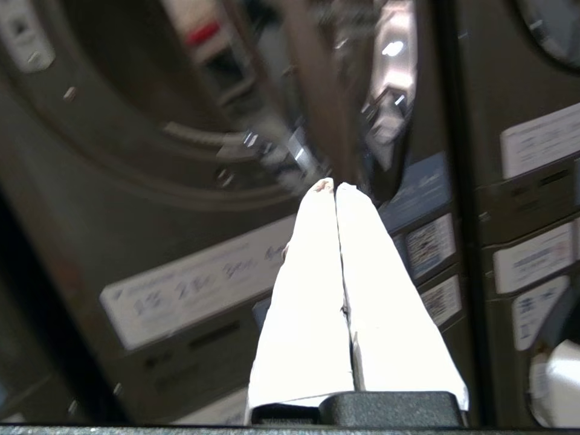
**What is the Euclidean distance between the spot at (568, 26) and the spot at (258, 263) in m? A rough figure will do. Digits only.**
0.68

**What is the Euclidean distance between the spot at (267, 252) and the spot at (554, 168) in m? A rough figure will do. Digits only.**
0.59

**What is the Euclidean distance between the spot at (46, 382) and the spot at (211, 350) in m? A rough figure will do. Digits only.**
0.22

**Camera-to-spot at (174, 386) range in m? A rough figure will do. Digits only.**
0.57

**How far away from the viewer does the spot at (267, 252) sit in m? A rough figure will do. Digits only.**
0.57

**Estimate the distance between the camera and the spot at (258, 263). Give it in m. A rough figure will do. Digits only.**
0.57

